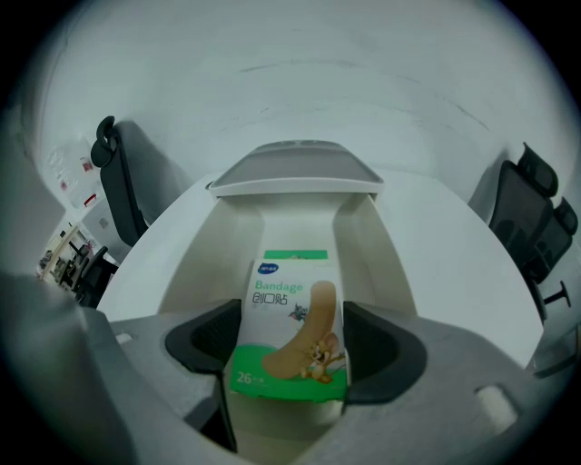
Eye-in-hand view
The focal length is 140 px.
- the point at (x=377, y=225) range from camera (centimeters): 11.3
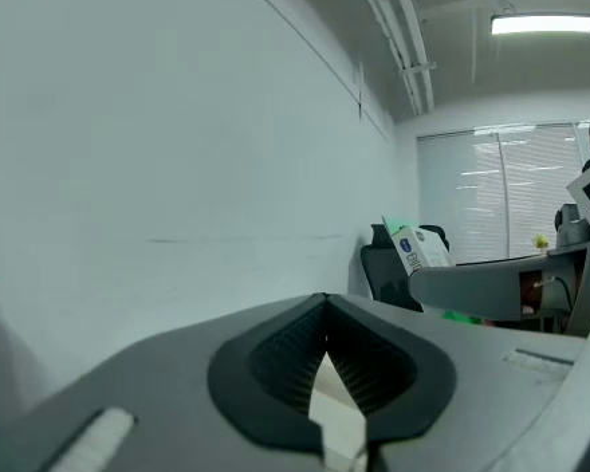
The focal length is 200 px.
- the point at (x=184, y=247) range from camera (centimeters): 54.9
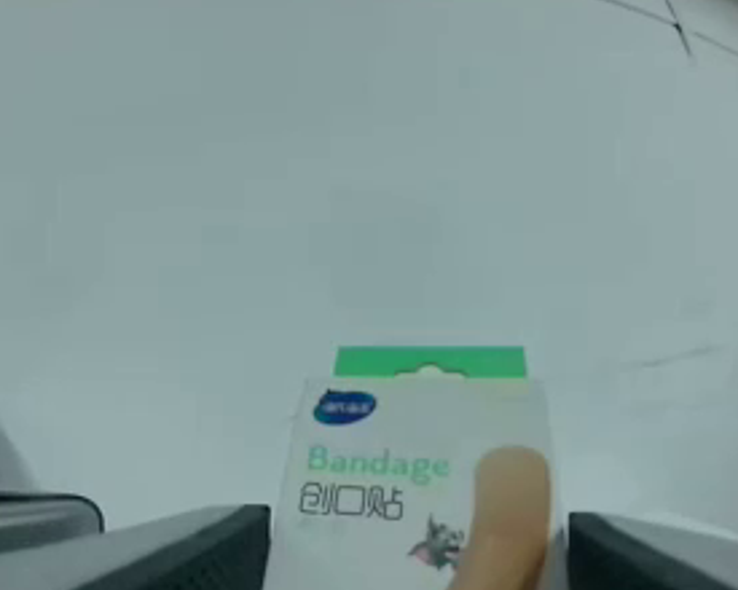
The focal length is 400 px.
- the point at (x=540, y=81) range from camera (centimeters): 84.5
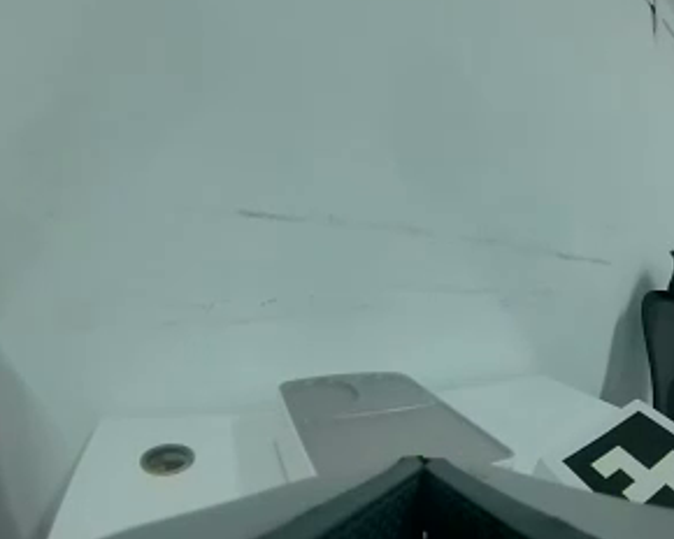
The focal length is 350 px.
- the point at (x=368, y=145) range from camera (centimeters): 58.6
